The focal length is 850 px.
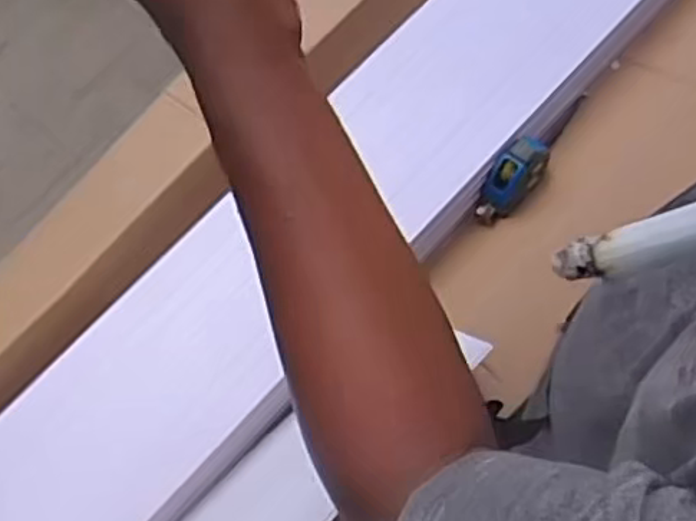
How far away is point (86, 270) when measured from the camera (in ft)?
3.296

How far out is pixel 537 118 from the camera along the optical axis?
1084 millimetres

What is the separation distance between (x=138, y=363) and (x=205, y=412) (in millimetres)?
98

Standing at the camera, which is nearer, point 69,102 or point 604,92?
point 604,92

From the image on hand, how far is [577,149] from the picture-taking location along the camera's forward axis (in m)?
1.117

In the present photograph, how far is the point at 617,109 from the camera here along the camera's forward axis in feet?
3.705

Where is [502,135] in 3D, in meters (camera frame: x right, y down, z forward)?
(0.196, -0.158, 1.073)

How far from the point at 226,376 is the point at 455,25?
1.721 feet

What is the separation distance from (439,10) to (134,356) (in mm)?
572

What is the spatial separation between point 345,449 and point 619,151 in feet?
2.679

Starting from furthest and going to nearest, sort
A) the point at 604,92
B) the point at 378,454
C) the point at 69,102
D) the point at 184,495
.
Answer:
1. the point at 69,102
2. the point at 604,92
3. the point at 184,495
4. the point at 378,454

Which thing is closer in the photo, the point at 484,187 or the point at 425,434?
the point at 425,434

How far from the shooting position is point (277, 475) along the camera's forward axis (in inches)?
39.91

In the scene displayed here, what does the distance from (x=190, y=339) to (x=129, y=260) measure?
0.381 ft

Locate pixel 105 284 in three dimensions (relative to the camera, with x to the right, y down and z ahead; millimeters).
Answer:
(-283, 29, 1011)

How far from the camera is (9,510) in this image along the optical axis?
3.189ft

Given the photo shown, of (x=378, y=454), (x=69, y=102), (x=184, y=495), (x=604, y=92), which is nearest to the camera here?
(x=378, y=454)

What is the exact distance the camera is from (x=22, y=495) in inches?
38.50

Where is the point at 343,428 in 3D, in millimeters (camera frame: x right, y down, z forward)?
(-2, 82, 415)

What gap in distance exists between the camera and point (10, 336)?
0.991 meters

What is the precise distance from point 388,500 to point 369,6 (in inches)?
32.83

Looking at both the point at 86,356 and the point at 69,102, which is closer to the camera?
the point at 86,356

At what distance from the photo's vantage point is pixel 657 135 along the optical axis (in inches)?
43.40
